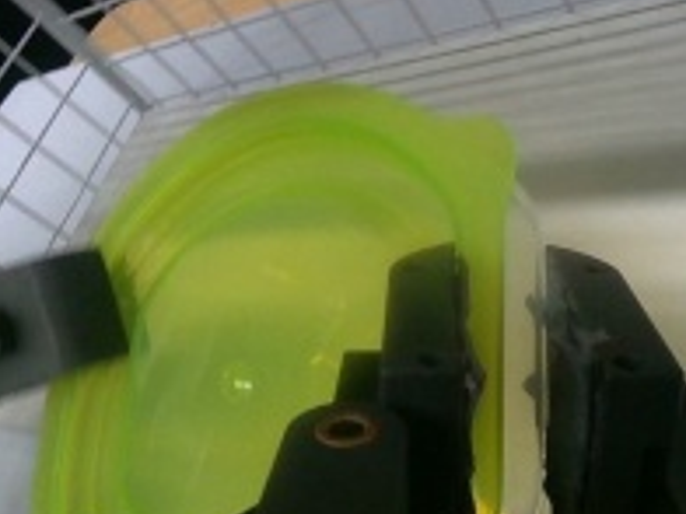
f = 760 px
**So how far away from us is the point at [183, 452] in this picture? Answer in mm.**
149 mm

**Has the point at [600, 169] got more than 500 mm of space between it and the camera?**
no

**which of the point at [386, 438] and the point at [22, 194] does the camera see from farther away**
the point at [22, 194]

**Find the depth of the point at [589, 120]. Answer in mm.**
202 mm

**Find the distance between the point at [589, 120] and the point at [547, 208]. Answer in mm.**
29 mm

